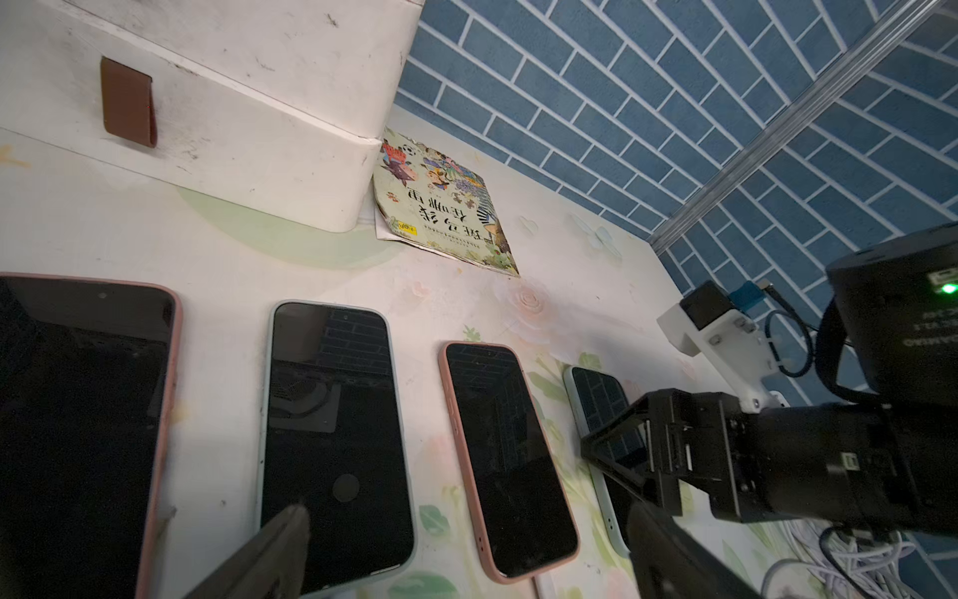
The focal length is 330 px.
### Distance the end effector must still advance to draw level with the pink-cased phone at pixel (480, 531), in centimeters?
5.8

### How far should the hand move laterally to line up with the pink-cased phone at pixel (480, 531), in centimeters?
right 0.7

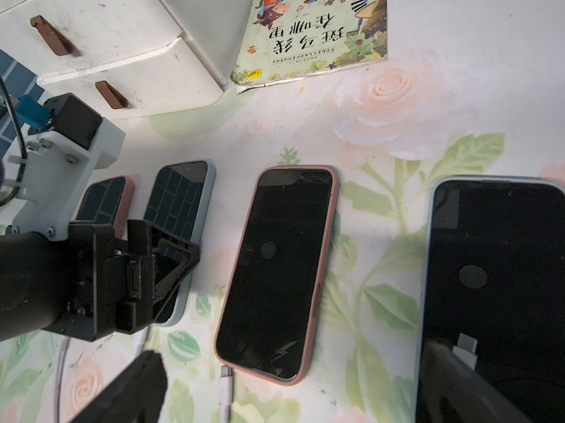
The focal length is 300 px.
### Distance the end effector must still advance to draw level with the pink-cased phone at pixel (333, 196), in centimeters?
14.8

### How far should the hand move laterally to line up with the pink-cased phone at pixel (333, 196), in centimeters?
right 3.6

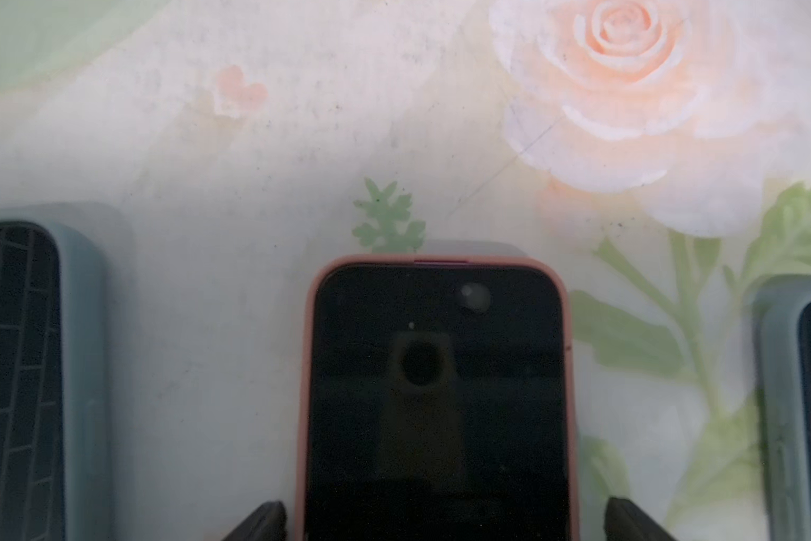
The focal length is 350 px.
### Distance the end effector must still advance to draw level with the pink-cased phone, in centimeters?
3.1

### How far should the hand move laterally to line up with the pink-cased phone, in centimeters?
left 0.4

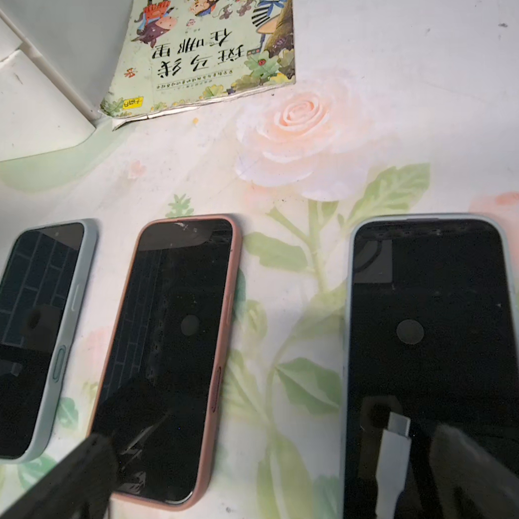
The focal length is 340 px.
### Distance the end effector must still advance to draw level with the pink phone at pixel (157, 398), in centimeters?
6.9

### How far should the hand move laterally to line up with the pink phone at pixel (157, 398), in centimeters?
left 5.9

